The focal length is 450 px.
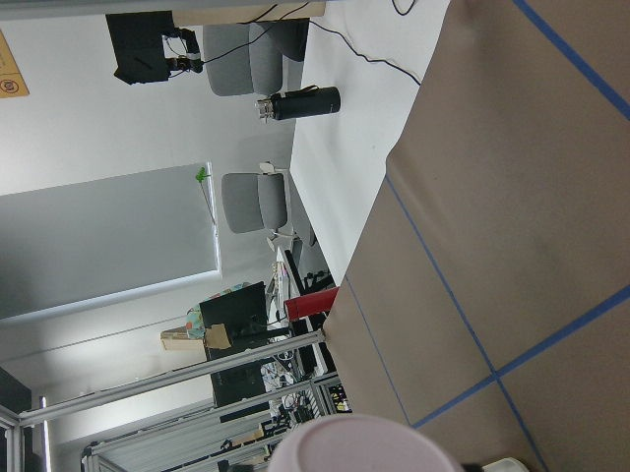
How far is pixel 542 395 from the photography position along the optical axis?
1.927 ft

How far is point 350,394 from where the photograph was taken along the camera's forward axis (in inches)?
54.47

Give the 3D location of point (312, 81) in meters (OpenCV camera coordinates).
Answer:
(-0.011, -0.478, 1.416)

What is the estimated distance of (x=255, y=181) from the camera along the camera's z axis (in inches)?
122.08

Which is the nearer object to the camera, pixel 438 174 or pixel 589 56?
pixel 589 56

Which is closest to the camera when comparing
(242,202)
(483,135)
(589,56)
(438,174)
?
(589,56)

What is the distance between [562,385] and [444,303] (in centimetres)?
24.1

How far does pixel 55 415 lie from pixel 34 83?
1.95 meters

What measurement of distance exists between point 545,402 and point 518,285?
0.506 ft

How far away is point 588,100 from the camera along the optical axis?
1.438 ft

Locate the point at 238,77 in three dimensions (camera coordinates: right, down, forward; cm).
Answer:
(-44.2, -89.9, 259.7)

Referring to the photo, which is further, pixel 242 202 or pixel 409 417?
pixel 242 202

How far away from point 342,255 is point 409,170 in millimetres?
740

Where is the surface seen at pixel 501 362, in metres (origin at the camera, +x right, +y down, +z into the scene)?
(0.267, 0.184, 0.655)

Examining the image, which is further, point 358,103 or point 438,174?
point 358,103

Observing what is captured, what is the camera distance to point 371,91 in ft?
3.51

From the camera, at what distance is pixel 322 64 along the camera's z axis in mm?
1311

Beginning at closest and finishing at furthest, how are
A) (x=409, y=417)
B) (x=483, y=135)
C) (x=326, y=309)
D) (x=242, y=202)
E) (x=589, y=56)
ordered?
1. (x=589, y=56)
2. (x=483, y=135)
3. (x=409, y=417)
4. (x=326, y=309)
5. (x=242, y=202)

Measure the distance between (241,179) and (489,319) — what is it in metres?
2.56

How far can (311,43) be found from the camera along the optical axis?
135.9cm

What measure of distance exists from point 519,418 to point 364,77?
0.80 metres

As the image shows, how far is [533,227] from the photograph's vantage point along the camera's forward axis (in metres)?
0.54

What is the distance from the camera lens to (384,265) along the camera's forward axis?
95.8 centimetres
